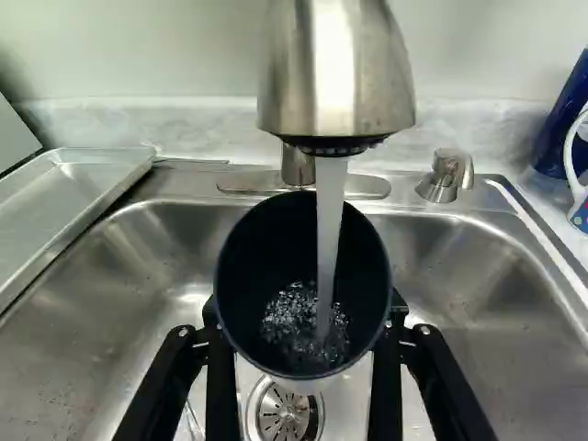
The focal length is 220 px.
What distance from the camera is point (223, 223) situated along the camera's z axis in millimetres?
334

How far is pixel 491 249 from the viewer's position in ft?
0.863

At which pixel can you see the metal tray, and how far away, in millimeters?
(69,197), 332 millimeters

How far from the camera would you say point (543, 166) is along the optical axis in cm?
28.8

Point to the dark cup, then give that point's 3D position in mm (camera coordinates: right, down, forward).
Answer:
(241, 276), at (-37, 29, 134)

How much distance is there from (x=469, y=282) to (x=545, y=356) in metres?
0.106

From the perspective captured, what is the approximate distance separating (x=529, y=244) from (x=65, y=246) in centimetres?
52.8

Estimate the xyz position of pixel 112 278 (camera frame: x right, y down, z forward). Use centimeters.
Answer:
(-27.2, 7.1, 31.1)

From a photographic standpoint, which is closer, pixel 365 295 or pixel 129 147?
pixel 365 295

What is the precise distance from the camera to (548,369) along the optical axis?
196 millimetres

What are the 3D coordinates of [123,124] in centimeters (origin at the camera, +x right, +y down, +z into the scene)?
(-31.0, -18.2, 37.5)

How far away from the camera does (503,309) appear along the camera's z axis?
10.15 inches

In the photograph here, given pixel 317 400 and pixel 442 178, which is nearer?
pixel 442 178

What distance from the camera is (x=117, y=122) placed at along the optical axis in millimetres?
374

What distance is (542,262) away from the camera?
0.737 feet

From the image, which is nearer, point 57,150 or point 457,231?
point 457,231

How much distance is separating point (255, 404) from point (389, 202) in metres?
0.351

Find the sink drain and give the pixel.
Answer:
(280, 413)

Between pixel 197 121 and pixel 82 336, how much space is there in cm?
34.8

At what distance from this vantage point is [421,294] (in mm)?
356

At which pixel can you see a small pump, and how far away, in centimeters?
[447, 175], 27.6 centimeters
